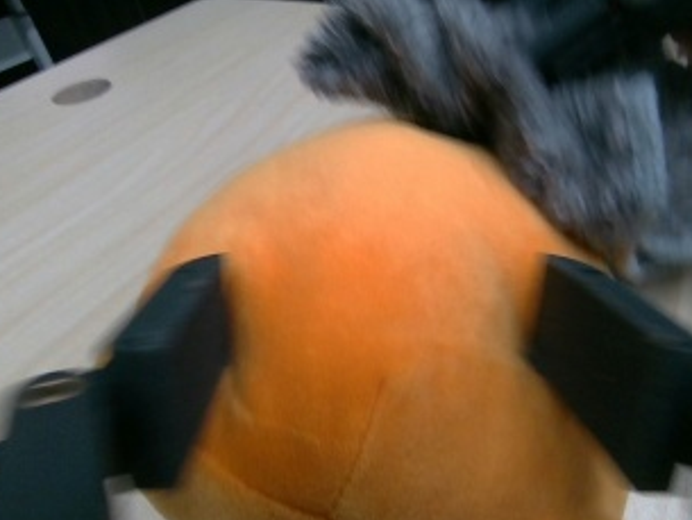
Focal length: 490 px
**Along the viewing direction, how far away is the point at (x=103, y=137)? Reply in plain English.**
Estimated at 35.1 cm.

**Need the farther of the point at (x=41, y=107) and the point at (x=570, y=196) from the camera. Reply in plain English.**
That would be the point at (x=41, y=107).

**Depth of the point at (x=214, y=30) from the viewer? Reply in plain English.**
Maybe 49.5 cm.

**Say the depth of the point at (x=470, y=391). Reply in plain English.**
Depth: 8.6 cm.

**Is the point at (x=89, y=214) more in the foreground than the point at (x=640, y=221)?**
no

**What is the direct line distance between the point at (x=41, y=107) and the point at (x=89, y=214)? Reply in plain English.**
That's roughly 18.5 cm.

